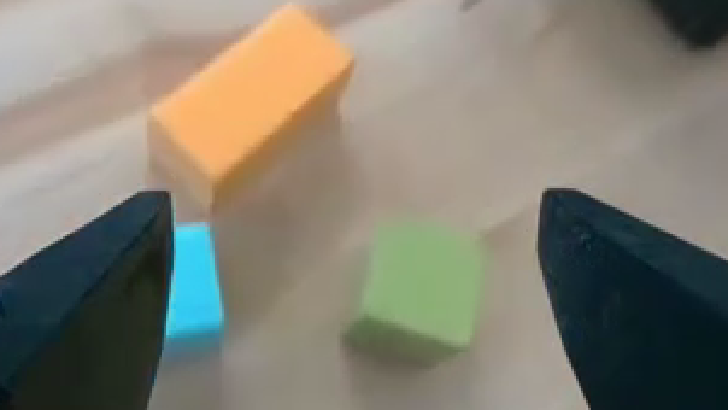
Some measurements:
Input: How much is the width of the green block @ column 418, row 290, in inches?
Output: Around 1.3 inches.
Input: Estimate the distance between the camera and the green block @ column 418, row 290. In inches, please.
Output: Around 8.4 inches.
